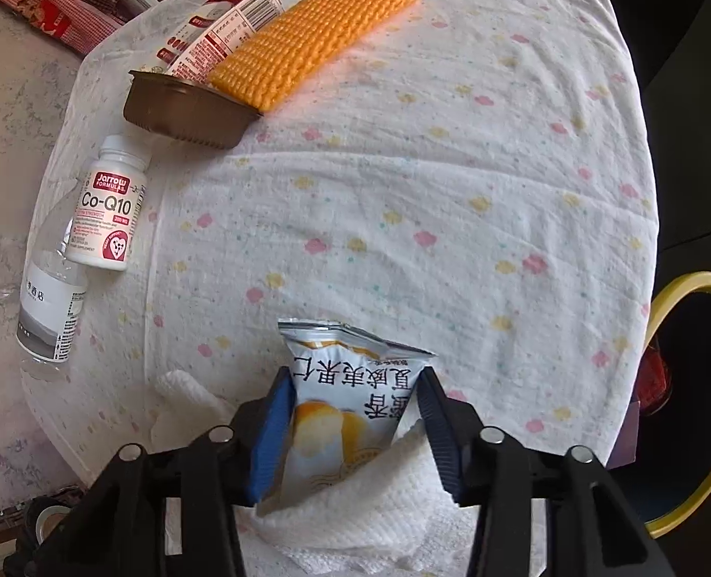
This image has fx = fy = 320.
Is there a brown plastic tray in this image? Yes.
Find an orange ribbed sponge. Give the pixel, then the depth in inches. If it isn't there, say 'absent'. (313, 35), 5.0 in
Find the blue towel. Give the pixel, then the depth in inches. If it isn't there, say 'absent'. absent
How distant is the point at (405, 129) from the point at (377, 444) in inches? 5.5 in.
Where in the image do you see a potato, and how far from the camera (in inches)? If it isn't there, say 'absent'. absent
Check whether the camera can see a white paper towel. Yes.
